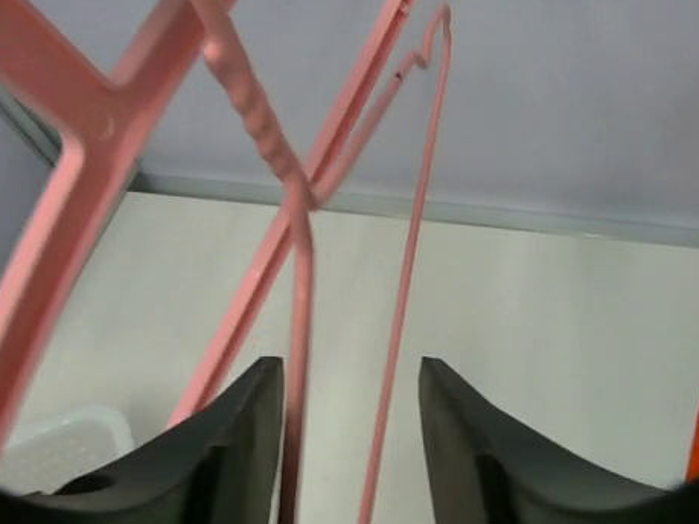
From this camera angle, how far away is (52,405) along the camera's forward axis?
0.582 m

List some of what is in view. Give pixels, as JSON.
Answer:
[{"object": "pink hanger", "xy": [300, 306]}]

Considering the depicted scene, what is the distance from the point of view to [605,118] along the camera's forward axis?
48.6 centimetres

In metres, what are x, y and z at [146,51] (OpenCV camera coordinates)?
(-0.046, -0.047, 0.137)

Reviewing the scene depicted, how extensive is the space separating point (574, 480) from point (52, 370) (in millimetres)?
632

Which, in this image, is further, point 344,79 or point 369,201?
point 369,201

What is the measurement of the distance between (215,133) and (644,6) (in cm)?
41.7

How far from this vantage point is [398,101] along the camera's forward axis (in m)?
0.530

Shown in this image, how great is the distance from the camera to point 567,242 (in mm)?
577

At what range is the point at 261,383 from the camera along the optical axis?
0.124m

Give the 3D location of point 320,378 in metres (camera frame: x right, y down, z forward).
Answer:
(-0.027, 0.108, 0.545)

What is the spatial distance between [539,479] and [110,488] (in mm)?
54

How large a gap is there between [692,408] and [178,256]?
20.27 inches

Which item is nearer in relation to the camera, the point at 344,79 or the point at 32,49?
the point at 32,49

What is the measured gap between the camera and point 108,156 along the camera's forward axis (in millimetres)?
126

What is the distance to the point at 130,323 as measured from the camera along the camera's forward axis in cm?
61.8

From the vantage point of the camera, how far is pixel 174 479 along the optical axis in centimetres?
7.4

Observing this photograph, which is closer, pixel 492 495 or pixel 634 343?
pixel 492 495
